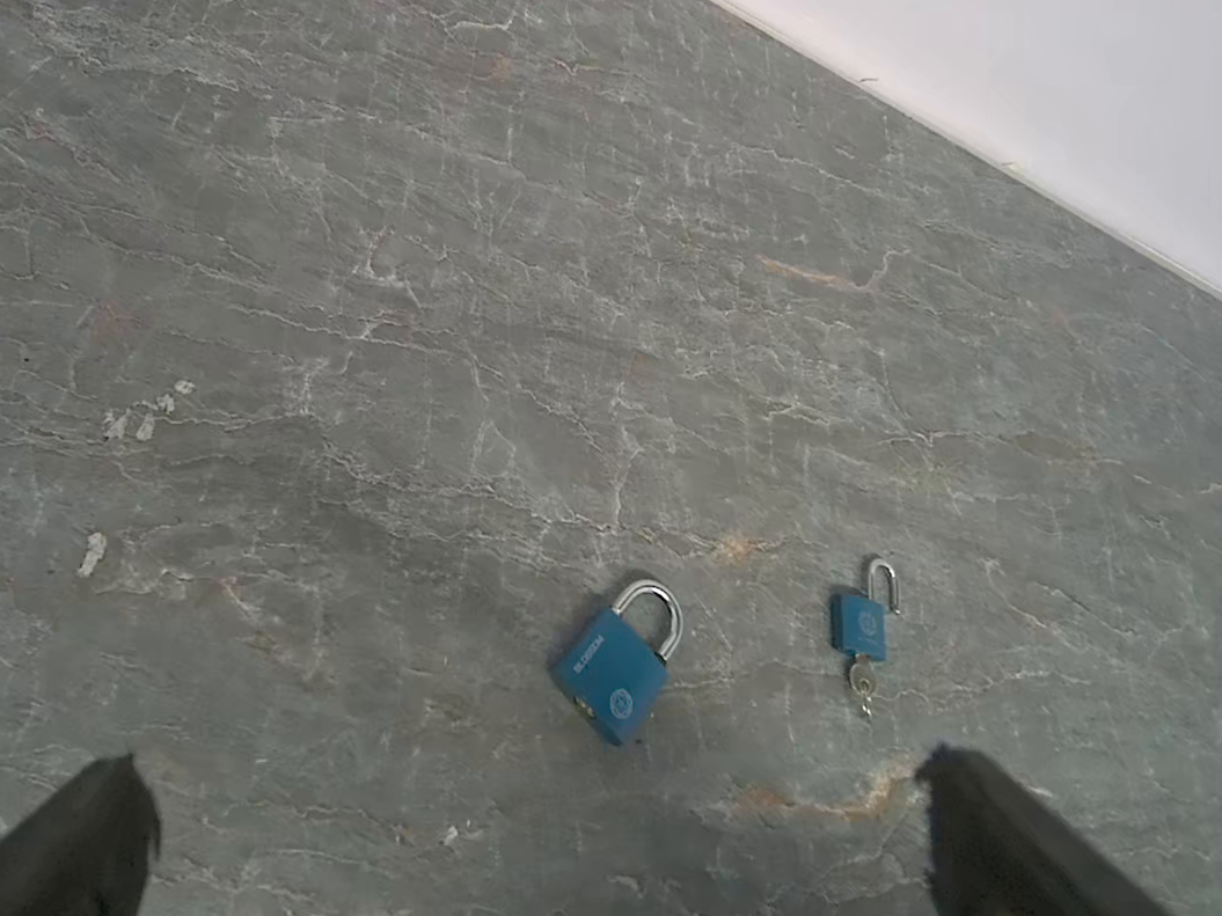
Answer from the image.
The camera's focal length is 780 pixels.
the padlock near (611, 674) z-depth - 31.4 cm
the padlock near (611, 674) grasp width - 3.6 cm
